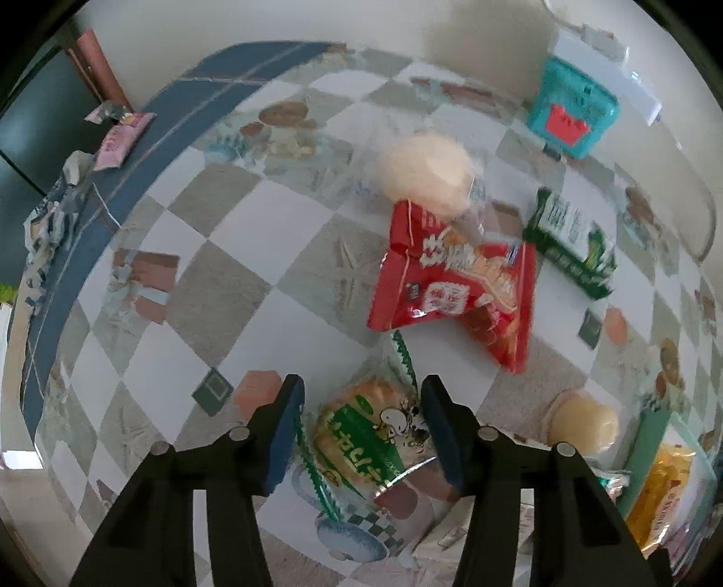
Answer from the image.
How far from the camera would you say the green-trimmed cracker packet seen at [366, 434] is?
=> It's roughly 0.10 metres from the lens.
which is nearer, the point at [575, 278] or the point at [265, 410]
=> It looks like the point at [265, 410] is nearer.
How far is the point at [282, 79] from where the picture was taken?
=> 0.22 metres or so.
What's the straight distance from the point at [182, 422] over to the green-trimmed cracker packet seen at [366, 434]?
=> About 0.12 metres.
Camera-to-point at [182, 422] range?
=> Estimated at 0.13 metres.
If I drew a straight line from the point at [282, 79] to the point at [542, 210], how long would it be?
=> It comes to 0.30 metres.
